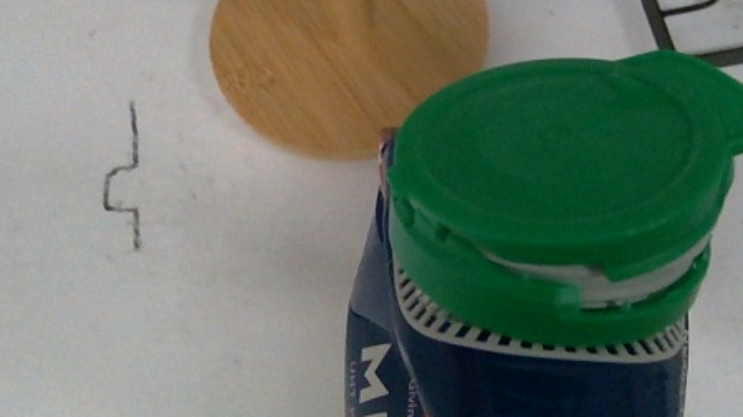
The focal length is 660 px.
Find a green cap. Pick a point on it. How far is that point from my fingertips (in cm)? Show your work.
Where the fingertips would meet: pixel (495, 342), depth ≈ 10.2 cm
Green cap: pixel (545, 162), depth ≈ 6.7 cm
Forward = object depth - fingertip depth = 6.7 - 10.2 = -3.5 cm
Right of the fingertips ≈ 0.2 cm
Down from the fingertips ≈ -2.5 cm
Distance = √(forward² + right² + down²) = √((-3.5)² + 0.2² + (-2.5)²) = 4.3 cm
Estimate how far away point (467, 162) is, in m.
0.068
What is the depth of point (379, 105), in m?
0.279
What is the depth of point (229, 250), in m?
0.272
